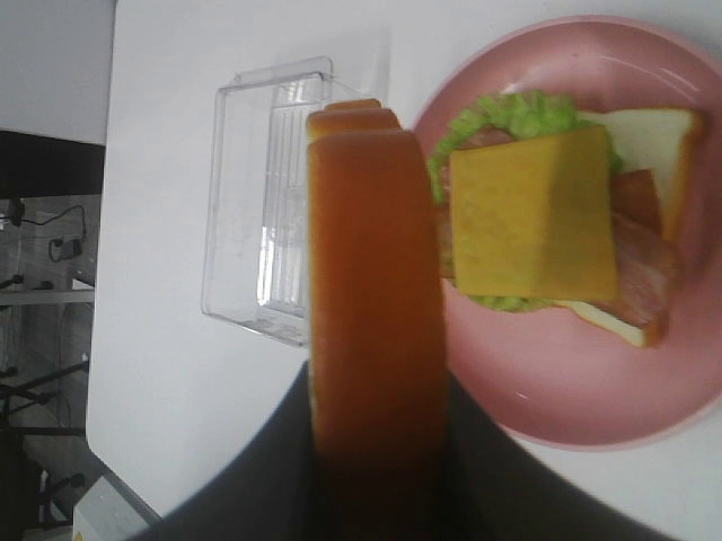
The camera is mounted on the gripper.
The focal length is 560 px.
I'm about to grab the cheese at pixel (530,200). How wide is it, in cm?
Around 8.2 cm
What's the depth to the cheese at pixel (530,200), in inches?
Around 11.0 in
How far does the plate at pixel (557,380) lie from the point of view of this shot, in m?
Around 0.299 m
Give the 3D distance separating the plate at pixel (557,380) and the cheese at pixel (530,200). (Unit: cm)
Around 9.8 cm
